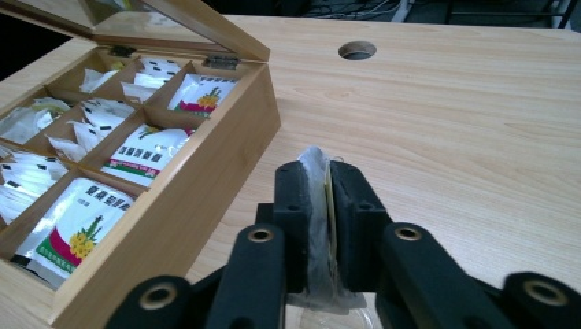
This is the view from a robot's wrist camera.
Length of the straight line joining the point at (233, 25) and the point at (237, 74)?
(1) 12.0 cm
(2) 2.7 cm
(3) 25.6 cm
(4) 5.7 cm
Answer: 4
The point at (340, 147) is how far from the camera?
(1) 114.6 cm
(2) 57.3 cm
(3) 28.7 cm
(4) 228.9 cm
Answer: 3
From the camera's viewpoint, is the point at (233, 25) closer in than the point at (456, 33)?
(1) No
(2) Yes
Answer: 2
Camera-to-point at (550, 99) range?
(1) 28.8 cm
(2) 6.0 cm
(3) 63.1 cm
(4) 13.1 cm
Answer: 1
Estimate depth: the point at (466, 119).
(1) 28.6 cm
(2) 43.8 cm
(3) 18.6 cm
Answer: 1
Need to know the nearer one: the point at (107, 296) or the point at (237, 74).
(1) the point at (237, 74)
(2) the point at (107, 296)
Answer: 2
I'd like to know the distance between the point at (466, 119) and the point at (550, 99).
(1) 15.6 cm
(2) 8.5 cm
Answer: 2
